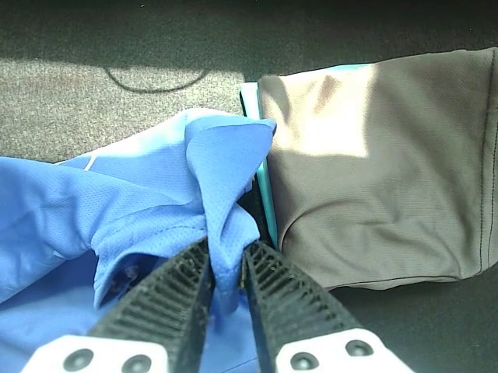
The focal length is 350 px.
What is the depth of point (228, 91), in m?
0.281
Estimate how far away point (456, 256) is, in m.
0.242
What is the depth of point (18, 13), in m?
0.279
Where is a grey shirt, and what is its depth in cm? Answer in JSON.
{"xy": [373, 172], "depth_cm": 23.7}
